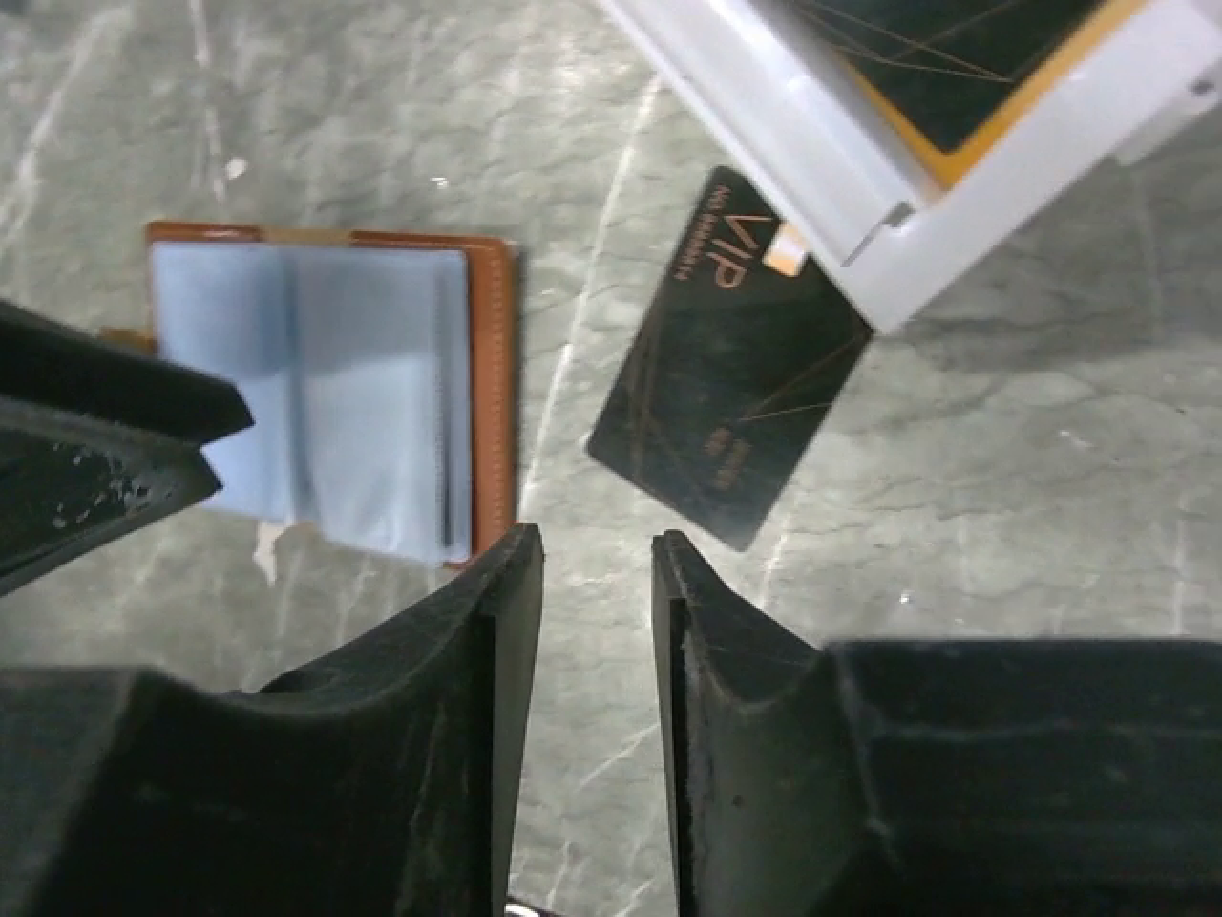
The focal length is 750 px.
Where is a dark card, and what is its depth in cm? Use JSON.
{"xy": [745, 354], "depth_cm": 19.0}
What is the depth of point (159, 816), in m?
0.035
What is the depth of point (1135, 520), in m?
0.161
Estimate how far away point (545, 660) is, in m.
0.238
